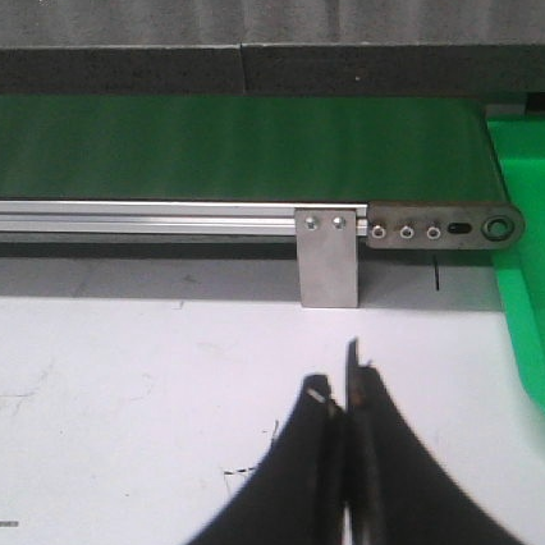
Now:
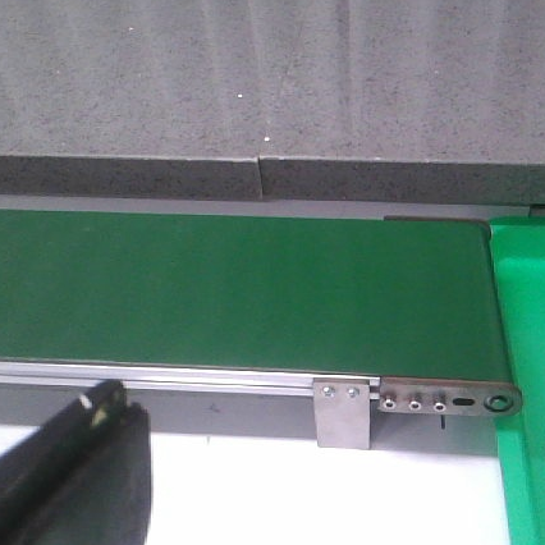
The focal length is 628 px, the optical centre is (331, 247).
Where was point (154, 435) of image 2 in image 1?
[121, 301]
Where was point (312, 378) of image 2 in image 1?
[294, 207]
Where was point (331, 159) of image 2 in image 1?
[317, 44]
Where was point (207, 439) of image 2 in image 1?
[180, 304]
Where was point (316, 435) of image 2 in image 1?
[300, 292]
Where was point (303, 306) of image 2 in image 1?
[285, 156]
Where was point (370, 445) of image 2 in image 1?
[358, 303]
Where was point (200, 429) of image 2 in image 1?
[172, 295]
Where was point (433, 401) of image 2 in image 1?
[426, 227]
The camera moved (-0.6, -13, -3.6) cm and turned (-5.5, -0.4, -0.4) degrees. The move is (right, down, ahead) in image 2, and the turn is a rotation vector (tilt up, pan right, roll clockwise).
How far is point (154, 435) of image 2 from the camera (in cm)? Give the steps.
Match in image 1: (121, 301)
Lens distortion: small
Without the rotation = (121, 301) rotated by (5.5, 0.4, 0.4) degrees = (126, 239)
Disparity in y = 239 − 435 = -196 px
Pixels from centre = 239 − 247 = -8 px
Depth = (focal length × move down − pixels from centre × move ahead) / disparity = (628 × (-13) − (-8) × (-3.6)) / (-196) = (-8164 − 28.8) / (-196) = -8192.8 / (-196) = 41.8 cm
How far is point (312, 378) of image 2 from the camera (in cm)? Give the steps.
Match in image 1: (294, 207)
Lens distortion: small
Without the rotation = (294, 207) rotated by (5.5, 0.4, 0.4) degrees = (299, 146)
Disparity in y = 146 − 378 = -232 px
Pixels from centre = 146 − 247 = -101 px
Depth = (focal length × move down − pixels from centre × move ahead) / disparity = (628 × (-13) − (-101) × (-3.6)) / (-232) = (-8164 − 363.6) / (-232) = -8527.6 / (-232) = 36.8 cm
